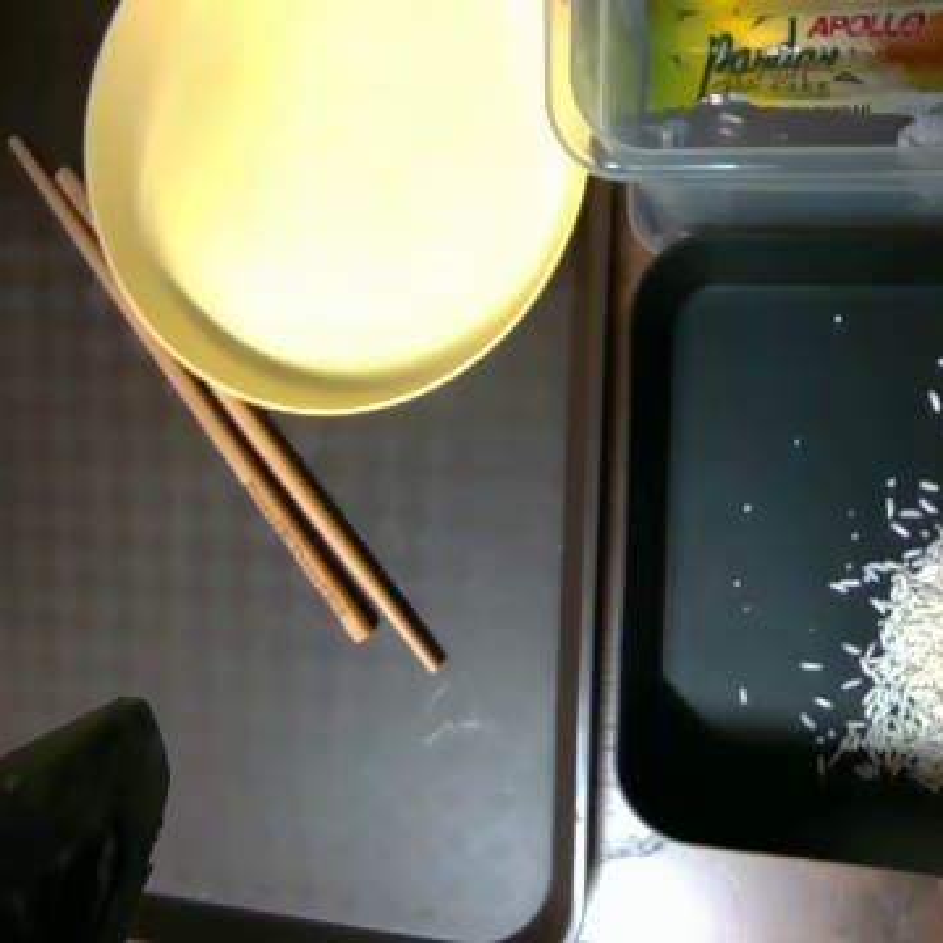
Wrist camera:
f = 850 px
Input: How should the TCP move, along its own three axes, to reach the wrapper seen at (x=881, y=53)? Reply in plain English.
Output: Using the gripper's own axes, the move from the fingertips to the wrapper seen at (x=881, y=53) is 3.6 inches right, 3.1 inches up and 8.2 inches forward.
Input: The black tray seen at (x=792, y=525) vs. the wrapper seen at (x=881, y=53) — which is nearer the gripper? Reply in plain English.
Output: Between the wrapper seen at (x=881, y=53) and the black tray seen at (x=792, y=525), the end-of-arm tool is nearest to the black tray.
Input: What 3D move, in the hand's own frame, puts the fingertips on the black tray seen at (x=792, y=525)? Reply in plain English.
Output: Measured from the fingertips in the gripper's own frame, the black tray seen at (x=792, y=525) lies 2.9 inches right, 2.6 inches down and 7.2 inches forward.
